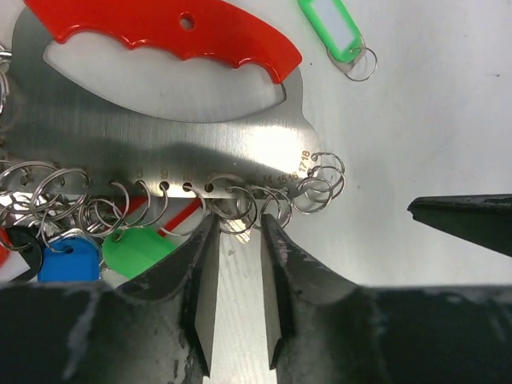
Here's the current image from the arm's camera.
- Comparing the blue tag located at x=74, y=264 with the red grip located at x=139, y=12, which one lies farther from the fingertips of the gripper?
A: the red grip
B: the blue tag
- A
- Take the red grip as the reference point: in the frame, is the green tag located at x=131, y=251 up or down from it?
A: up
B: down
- B
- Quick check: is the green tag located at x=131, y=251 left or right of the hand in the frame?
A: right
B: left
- B
